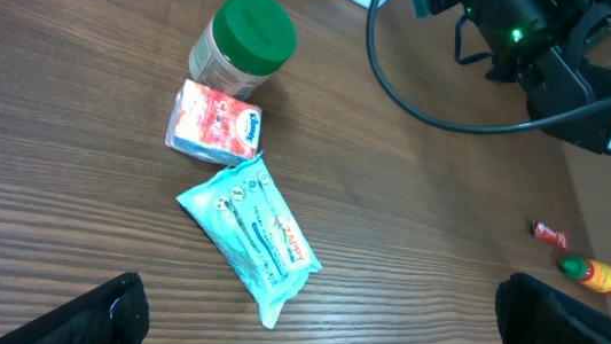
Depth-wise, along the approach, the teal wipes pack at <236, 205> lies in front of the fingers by 0.176 m.
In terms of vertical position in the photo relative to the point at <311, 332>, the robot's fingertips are further up.
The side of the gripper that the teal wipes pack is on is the left.
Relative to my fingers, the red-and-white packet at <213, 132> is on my left.
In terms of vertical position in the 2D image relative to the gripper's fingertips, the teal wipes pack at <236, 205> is further up.
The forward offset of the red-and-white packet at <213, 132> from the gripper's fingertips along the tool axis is 0.211 m.
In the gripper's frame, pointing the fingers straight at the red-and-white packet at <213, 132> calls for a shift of 0.092 m left and 0.040 m down.
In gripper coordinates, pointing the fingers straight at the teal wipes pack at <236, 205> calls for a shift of 0.071 m left and 0.088 m down.
